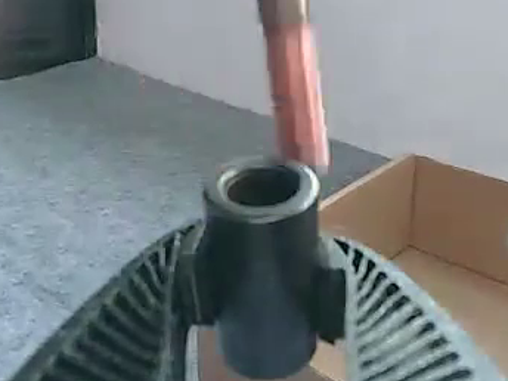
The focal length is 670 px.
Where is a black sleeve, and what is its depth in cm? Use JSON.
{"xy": [262, 268], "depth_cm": 10.6}
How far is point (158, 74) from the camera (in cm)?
70.8
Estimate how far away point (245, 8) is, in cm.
61.3
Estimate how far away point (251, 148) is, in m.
0.562
